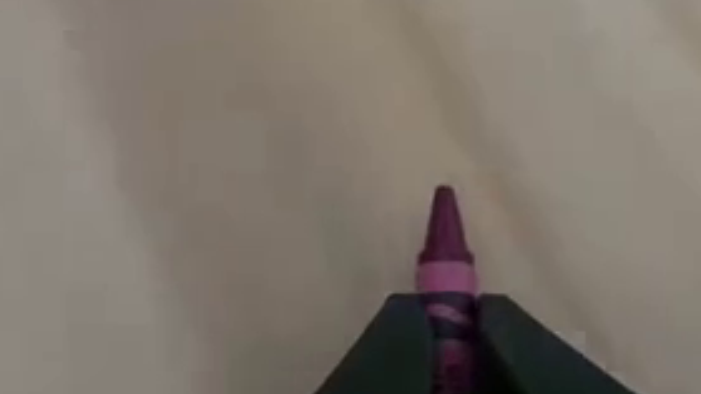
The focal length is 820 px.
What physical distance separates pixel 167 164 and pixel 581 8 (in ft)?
0.221

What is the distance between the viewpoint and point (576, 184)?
0.115 metres

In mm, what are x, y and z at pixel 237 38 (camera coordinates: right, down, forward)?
(-17, -25, 127)

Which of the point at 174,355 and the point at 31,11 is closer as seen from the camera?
the point at 174,355

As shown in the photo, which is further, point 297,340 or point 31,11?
point 31,11

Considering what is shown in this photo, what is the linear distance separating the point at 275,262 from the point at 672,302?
54 mm

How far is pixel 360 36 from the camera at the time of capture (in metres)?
0.126

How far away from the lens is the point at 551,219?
0.373ft

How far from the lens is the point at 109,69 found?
0.127 m

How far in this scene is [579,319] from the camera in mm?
108

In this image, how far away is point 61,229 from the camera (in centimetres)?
11.9

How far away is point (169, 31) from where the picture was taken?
12.9cm

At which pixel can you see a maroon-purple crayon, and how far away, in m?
(443, 242), 0.109 m

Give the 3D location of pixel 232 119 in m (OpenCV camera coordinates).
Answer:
(-0.017, -0.012, 0.123)

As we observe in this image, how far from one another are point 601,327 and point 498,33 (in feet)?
0.154

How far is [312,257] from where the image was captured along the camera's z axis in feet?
0.375

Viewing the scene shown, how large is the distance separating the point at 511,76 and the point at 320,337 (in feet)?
0.157
